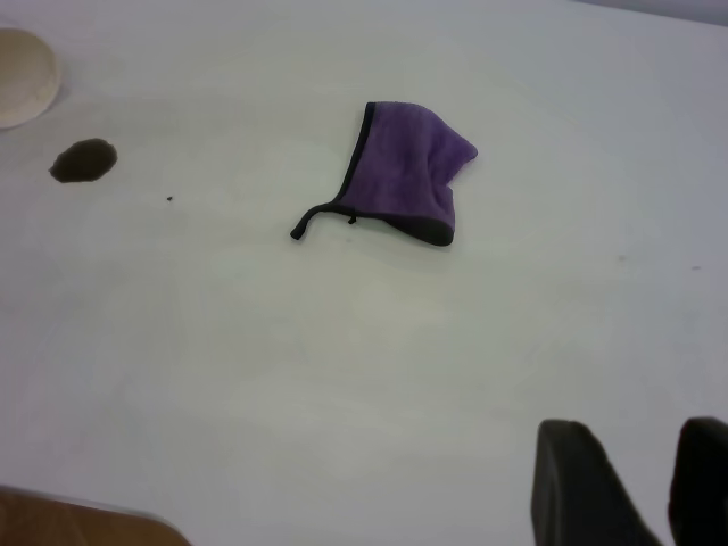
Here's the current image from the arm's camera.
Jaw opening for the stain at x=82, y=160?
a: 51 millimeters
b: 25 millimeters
a
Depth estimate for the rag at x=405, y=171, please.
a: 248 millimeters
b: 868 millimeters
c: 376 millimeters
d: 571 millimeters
d
